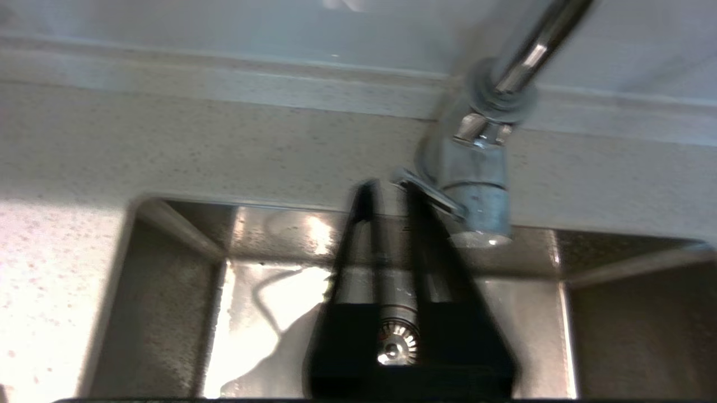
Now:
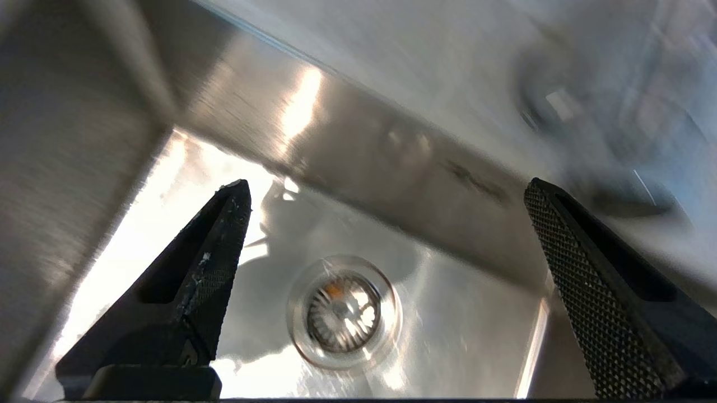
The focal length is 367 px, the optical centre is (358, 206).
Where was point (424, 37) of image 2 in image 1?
[347, 164]
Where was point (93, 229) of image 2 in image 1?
[195, 354]
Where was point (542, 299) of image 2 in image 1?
[553, 279]
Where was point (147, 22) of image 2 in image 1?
[188, 219]
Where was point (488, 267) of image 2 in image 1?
[495, 271]
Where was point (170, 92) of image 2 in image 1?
[213, 244]
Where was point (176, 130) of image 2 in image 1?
[227, 262]
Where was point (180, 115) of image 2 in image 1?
[224, 252]
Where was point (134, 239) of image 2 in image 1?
[224, 351]
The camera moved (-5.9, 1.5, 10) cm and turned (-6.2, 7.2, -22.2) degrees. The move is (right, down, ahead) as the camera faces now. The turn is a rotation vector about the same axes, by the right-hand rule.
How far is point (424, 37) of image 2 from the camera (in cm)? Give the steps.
Same point in image 1: (347, 164)
Lens distortion: small
Corrected for the turn = (347, 164) rotated by (6.2, -7.2, 22.2) degrees = (326, 113)
Parallax in x = 326 − 424 = -98 px
Pixels from centre = 326 − 358 = -32 px
Depth = (focal length × move right − pixels from centre × move ahead) ÷ parallax = (367 × (-5.9) − (-32) × 10) ÷ (-98) = (-2165.3 − (-320)) ÷ (-98) = -1845.3 ÷ (-98) = 18.8 cm
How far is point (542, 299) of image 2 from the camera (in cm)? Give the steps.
Same point in image 1: (553, 279)
Lens distortion: small
Corrected for the turn = (553, 279) rotated by (6.2, -7.2, 22.2) degrees = (464, 291)
Parallax in x = 464 − 542 = -78 px
Pixels from centre = 464 − 358 = 106 px
Depth = (focal length × move right − pixels from centre × move ahead) ÷ parallax = (367 × (-5.9) − 106 × 10) ÷ (-78) = (-2165.3 − 1060) ÷ (-78) = -3225.3 ÷ (-78) = 41.4 cm
